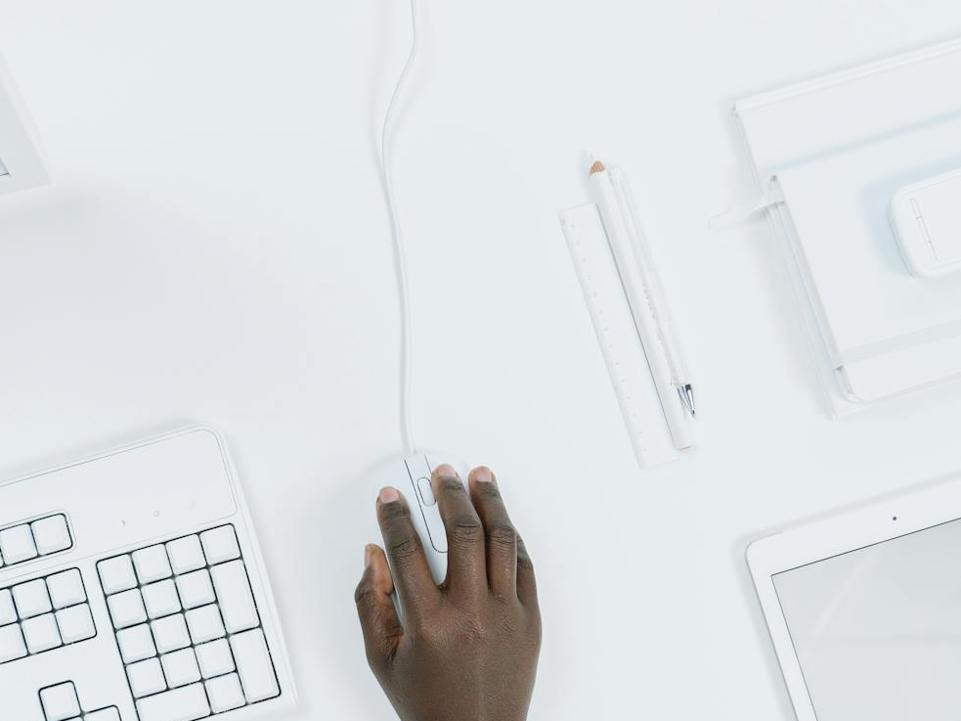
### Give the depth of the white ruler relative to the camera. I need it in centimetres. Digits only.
83.1

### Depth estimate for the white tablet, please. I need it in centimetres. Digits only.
81.6

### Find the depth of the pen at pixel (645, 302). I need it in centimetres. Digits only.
82.5

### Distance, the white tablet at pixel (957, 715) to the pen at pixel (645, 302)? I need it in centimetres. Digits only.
27.0

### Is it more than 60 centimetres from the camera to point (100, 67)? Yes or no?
yes

